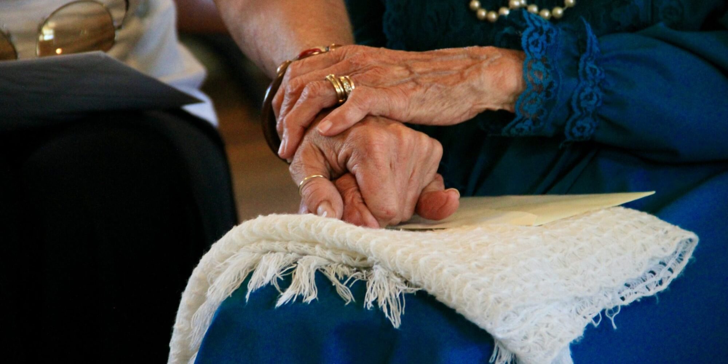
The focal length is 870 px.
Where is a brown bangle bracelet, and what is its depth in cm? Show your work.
Position in the image: (270, 94)
Edges: (263, 136), (314, 47)
Apparent span = √((314 − 263)² + (136 − 47)²) = 103 px
Real span ≈ 7.2 cm
Distance = focal length × real span ÷ apparent span = 870 × 7.2 ÷ 103 = 60.8 cm
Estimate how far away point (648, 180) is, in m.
0.576
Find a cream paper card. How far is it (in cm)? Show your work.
Position in the image: (520, 210)
Edges: (394, 228), (653, 193)
Apparent span = √((653 − 394)² + (228 − 193)²) = 261 px
Real span ≈ 15.6 cm
Distance = focal length × real span ÷ apparent span = 870 × 15.6 ÷ 261 = 52.0 cm
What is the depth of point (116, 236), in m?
0.631
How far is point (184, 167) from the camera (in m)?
0.660
